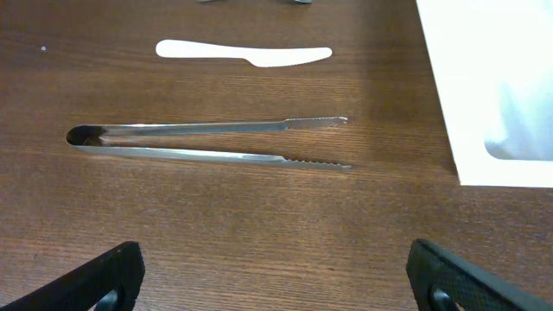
- Does the pale plastic knife located at (174, 48) sit on the left-hand side of the gripper in this picture? True or false?
- true
- What's the approach distance from the fingertips to the pale plastic knife located at (174, 48)?
- Around 9.2 inches to go.
- Relative to the claw's center line in the wrist camera, how far up or down is the pale plastic knife located at (174, 48)?
- Estimate: 1.8 inches up.
